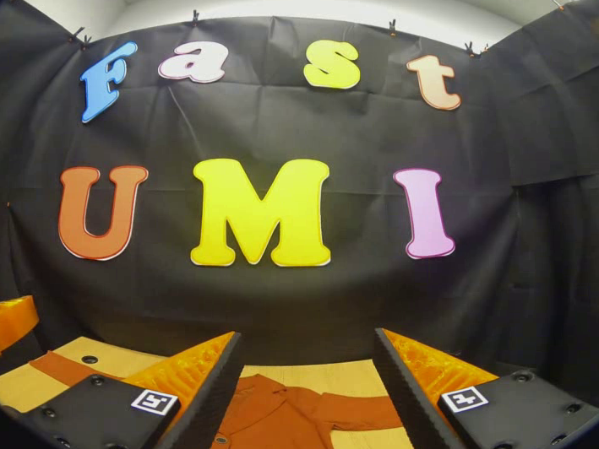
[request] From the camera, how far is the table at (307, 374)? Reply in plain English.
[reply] Approximately 0.644 metres.
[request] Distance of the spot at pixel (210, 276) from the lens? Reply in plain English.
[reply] It's roughly 0.650 metres from the lens.
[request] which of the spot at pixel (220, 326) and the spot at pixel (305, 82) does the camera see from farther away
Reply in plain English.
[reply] My answer is the spot at pixel (305, 82).
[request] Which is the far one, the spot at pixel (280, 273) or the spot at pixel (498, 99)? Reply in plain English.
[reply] The spot at pixel (498, 99) is deeper.
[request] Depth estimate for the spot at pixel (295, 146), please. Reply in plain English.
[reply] That's 0.727 metres.
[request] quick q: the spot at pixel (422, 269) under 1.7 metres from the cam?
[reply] yes
